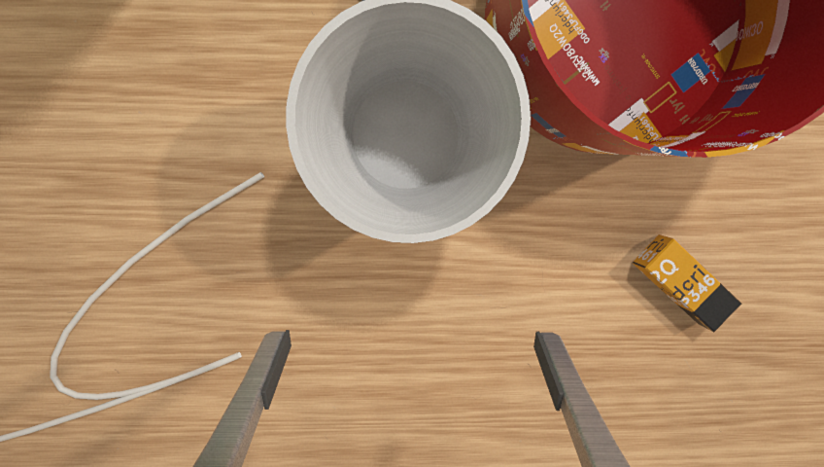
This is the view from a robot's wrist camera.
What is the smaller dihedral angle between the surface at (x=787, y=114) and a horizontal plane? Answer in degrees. 88
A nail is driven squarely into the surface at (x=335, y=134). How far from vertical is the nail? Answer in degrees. 80
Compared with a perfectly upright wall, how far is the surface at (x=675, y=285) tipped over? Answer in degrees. 89
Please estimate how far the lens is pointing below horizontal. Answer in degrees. 82
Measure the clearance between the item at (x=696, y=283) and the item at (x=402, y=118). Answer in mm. 103
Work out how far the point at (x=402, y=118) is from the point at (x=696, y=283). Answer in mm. 167
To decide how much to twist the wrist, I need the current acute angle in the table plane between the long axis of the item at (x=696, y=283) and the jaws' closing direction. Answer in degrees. 41
